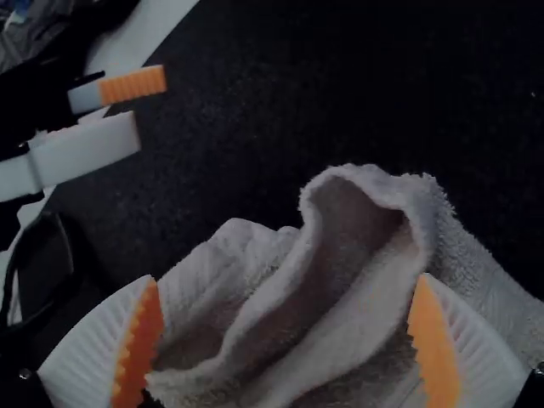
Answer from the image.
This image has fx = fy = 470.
From the viewpoint, the spot at (167, 147) is farther than the spot at (247, 206) by approximately 77 millimetres.
Along the camera's viewing axis, the spot at (247, 139) is 281 millimetres out.
As far as I can tell, the spot at (370, 251) is 178 millimetres from the camera.
The spot at (162, 160) has a depth from the camera of 335 millimetres.
Depth comparison of the spot at (199, 19) and the spot at (476, 372): the farther is the spot at (199, 19).
The vector from the spot at (247, 206) to the spot at (476, 372) has a length of 193 millimetres.
